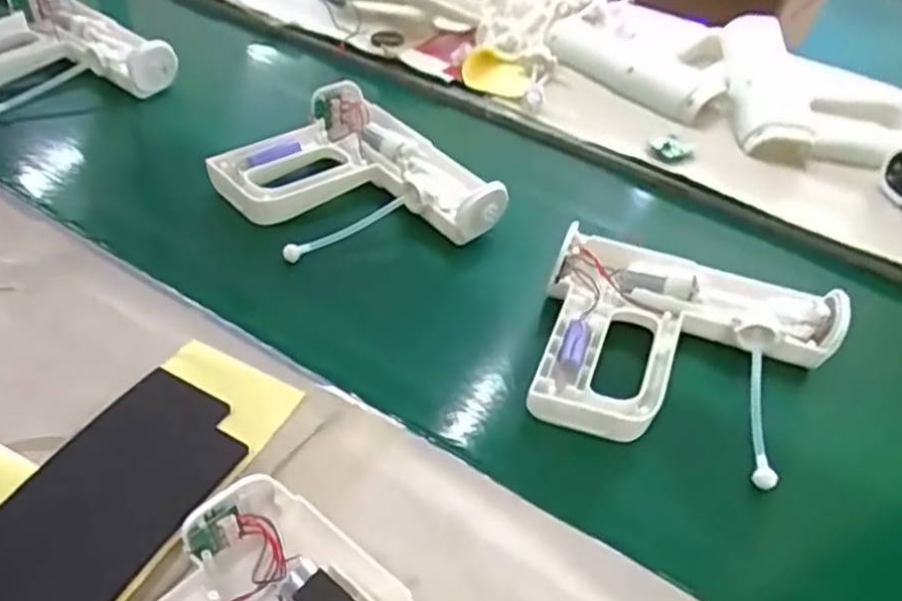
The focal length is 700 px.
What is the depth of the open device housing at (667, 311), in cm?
50.8
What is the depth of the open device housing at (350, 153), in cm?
61.9
